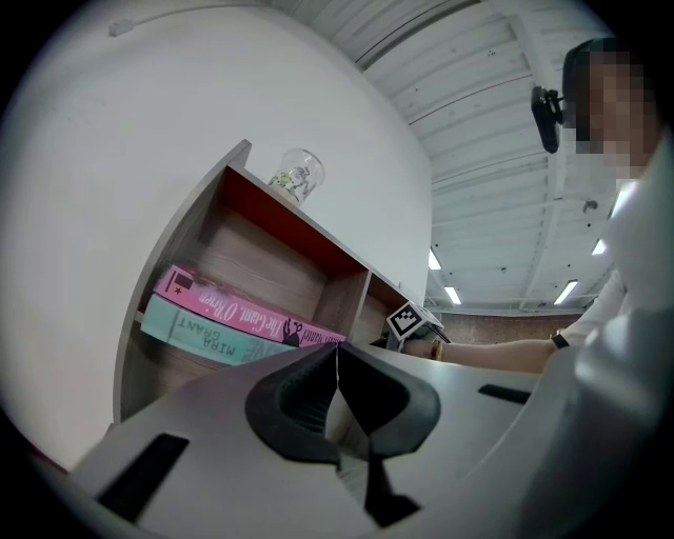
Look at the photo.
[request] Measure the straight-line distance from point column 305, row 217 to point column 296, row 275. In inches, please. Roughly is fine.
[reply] 6 inches
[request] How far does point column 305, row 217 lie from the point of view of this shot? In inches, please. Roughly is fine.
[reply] 9 inches
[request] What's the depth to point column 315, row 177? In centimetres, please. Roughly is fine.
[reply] 27 centimetres
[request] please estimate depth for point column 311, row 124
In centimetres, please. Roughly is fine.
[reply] 40 centimetres
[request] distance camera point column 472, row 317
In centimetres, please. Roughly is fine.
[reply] 410 centimetres
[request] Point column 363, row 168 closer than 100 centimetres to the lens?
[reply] yes
